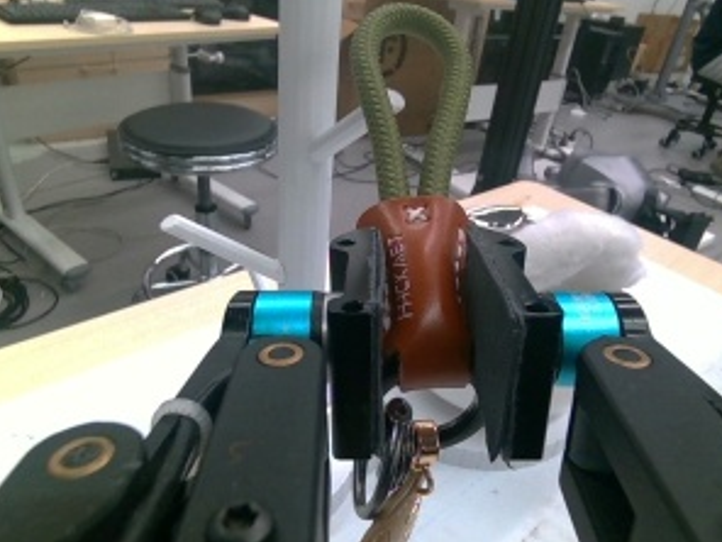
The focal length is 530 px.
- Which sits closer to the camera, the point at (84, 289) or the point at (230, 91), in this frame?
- The point at (84, 289).
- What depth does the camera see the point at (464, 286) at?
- Approx. 0.11 m.
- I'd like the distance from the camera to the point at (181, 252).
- Approx. 1.48 m.
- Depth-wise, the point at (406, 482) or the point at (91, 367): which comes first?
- The point at (406, 482).
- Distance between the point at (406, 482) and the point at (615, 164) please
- Approx. 2.07 m.
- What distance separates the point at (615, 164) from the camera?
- Approx. 1.90 m.
